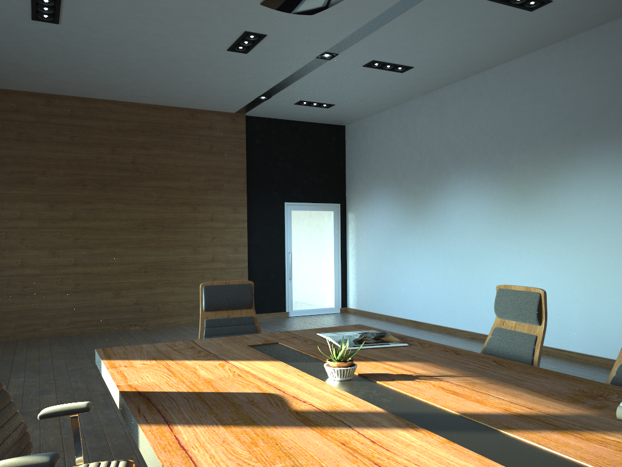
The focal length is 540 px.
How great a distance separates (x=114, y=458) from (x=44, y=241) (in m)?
5.68

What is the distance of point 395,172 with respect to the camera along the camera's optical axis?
9243 mm

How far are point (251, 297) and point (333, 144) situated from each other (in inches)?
282

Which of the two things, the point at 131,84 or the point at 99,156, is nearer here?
the point at 131,84

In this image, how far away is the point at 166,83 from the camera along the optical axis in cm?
776

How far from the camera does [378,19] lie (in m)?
5.62

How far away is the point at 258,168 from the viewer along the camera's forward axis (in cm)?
986

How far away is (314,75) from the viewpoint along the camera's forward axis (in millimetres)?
7479

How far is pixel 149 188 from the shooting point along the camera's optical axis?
8893 mm

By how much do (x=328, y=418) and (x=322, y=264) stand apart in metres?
8.75

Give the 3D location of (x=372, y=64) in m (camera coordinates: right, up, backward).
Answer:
(0.81, 2.54, -7.07)

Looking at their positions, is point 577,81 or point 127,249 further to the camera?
point 127,249

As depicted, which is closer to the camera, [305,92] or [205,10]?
[205,10]

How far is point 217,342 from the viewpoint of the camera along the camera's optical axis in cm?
324

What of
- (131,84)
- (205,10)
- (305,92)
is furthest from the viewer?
(305,92)

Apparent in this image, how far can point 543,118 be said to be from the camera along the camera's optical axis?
6.52 metres

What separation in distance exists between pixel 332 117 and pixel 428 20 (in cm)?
440

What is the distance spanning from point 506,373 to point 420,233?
21.0 feet

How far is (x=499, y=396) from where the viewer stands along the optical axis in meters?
2.05

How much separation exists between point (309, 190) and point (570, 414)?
877 centimetres

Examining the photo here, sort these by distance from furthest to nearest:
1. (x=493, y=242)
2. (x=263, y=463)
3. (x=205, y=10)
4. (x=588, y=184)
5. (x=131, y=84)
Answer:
(x=131, y=84) → (x=493, y=242) → (x=588, y=184) → (x=205, y=10) → (x=263, y=463)

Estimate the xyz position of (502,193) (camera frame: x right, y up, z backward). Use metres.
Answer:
(2.53, 0.87, -7.14)

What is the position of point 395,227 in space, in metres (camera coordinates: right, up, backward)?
(1.46, 0.54, -9.27)
